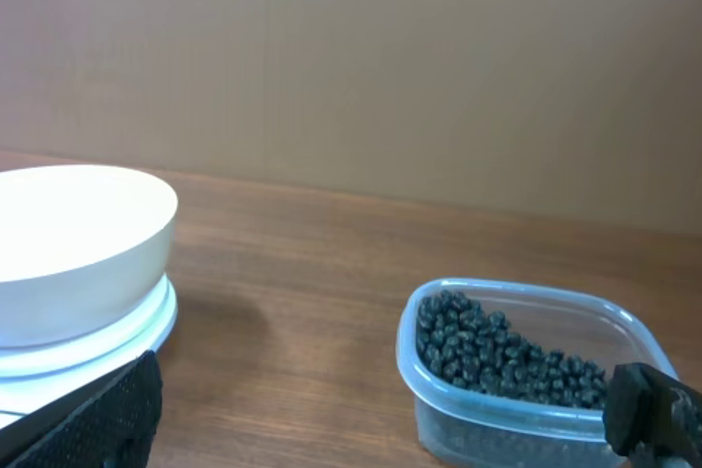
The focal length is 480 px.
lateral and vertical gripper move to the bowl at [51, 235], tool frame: left: 271 mm and down: 101 mm
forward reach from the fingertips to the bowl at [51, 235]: 256 mm
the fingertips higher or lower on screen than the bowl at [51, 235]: lower
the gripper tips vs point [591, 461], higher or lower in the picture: higher
